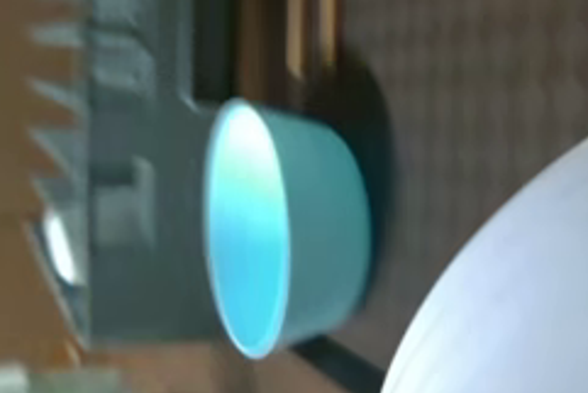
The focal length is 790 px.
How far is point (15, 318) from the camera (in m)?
1.00
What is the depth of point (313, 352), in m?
0.42
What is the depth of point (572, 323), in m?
0.07
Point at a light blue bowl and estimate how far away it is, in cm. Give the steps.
Pixel: (286, 218)
Opposite edges: (287, 115), (287, 342)
Size in pixels = 342 - 115 = 227 px
Real size ≈ 10.0 cm
Distance from the camera = focal length × real size / size in pixels = 790 × 10.0 / 227 = 34.8 cm
